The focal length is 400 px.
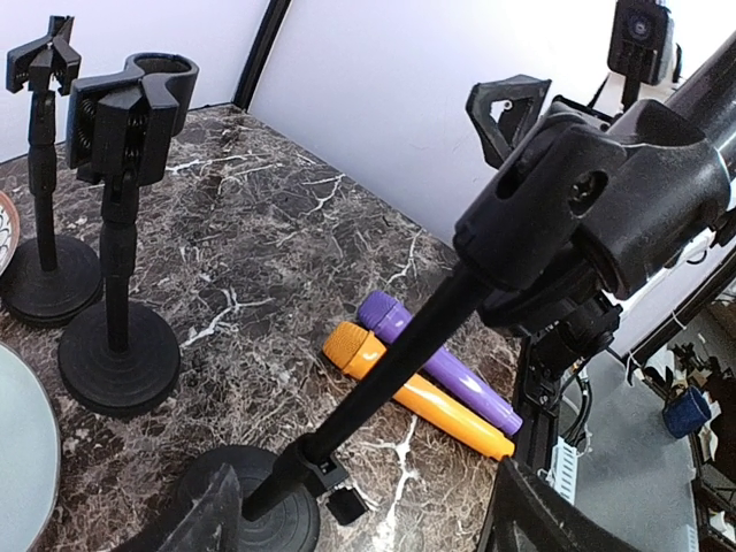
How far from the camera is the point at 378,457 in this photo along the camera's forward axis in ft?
1.106

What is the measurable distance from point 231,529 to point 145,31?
0.651m

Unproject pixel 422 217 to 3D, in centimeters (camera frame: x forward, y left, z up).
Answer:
(76.5, -12.6, 11.7)

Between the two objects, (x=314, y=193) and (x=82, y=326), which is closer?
(x=82, y=326)

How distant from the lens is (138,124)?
5.59 inches

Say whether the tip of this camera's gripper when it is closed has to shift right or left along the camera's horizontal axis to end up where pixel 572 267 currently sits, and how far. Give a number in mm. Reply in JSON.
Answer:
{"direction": "right", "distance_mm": 53}

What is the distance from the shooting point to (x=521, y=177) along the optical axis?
83mm

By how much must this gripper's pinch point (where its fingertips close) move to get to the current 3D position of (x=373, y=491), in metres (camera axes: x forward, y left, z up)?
(0.216, -0.010, -0.131)

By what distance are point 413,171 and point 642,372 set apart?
0.672 metres

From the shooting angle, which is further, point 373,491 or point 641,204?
point 373,491

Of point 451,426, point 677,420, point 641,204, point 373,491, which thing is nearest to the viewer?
point 641,204

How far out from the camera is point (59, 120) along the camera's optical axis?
1.396ft

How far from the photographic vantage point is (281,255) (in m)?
0.476

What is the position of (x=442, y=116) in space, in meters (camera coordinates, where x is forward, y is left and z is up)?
(0.663, -0.151, 0.290)

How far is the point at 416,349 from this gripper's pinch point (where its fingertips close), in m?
0.041

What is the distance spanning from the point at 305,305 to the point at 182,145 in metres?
0.340

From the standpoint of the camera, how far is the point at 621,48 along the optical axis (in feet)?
0.547

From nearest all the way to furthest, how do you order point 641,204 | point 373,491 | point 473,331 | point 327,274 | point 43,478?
point 641,204 < point 43,478 < point 373,491 < point 327,274 < point 473,331

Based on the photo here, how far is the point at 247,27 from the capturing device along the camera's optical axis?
656 mm

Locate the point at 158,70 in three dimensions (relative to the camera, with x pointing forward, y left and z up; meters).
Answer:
(0.188, 0.117, 0.121)

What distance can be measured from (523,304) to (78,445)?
0.995 ft

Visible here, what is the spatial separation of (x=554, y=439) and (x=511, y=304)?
1.505ft

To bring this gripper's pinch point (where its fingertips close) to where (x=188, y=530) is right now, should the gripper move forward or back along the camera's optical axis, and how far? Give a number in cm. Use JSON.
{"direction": "back", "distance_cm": 3.0}

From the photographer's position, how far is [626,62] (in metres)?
0.169

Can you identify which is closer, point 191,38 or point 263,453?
point 263,453

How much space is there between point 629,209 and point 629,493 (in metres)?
0.583

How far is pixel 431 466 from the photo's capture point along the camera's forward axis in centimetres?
35.0
